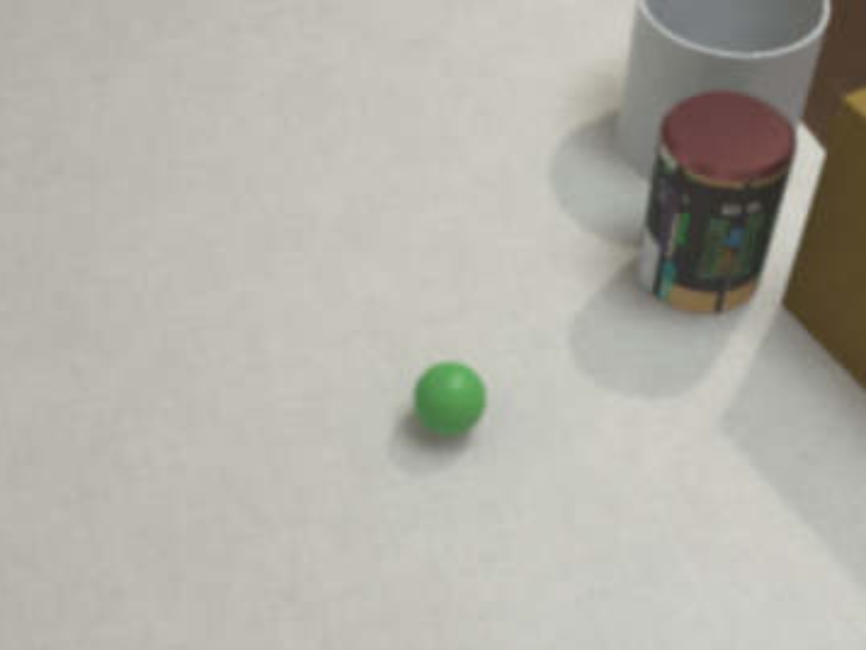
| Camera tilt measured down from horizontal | 48° |
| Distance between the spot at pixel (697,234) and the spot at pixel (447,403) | 0.170 m |
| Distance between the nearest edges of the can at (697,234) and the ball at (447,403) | 0.132 m |
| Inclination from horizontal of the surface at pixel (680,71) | 90° |
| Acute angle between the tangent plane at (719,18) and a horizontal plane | 90° |
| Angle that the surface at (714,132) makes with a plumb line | 90° |
